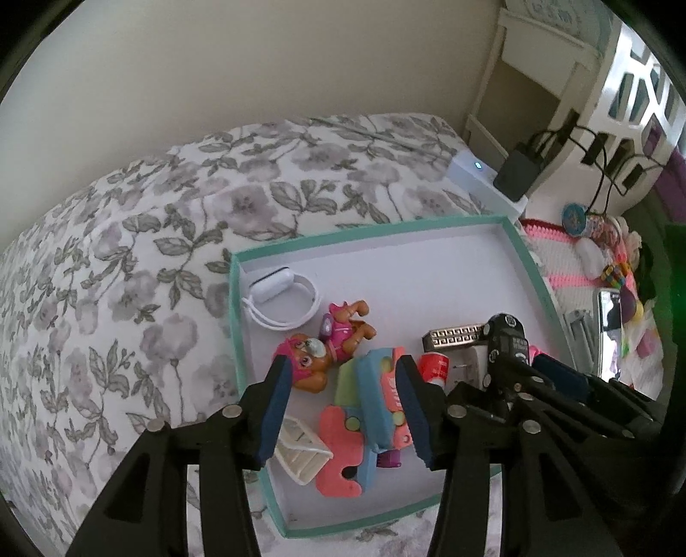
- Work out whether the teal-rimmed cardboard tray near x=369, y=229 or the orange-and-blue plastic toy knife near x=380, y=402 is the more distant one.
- the teal-rimmed cardboard tray
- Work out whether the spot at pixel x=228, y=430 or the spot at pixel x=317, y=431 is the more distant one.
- the spot at pixel x=317, y=431
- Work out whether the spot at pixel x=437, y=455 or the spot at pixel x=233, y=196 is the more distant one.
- the spot at pixel x=233, y=196
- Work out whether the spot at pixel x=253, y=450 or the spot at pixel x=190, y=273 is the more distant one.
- the spot at pixel x=190, y=273
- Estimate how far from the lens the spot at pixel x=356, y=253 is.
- 24.5 cm
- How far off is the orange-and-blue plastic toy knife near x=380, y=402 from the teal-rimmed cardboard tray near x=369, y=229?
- 14.6 cm
